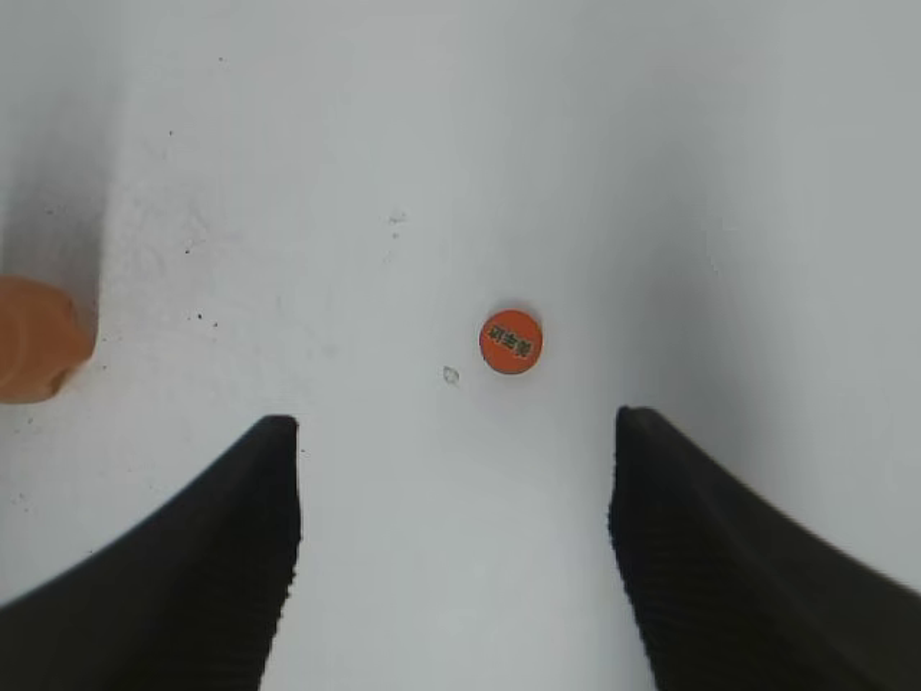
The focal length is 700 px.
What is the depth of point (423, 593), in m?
0.32
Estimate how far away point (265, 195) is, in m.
0.36
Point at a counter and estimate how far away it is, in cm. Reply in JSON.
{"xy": [433, 143], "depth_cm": 34.7}
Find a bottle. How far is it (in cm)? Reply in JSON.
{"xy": [38, 339], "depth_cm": 32.3}
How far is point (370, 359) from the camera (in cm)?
33.6
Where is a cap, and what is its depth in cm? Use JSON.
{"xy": [511, 339], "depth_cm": 31.5}
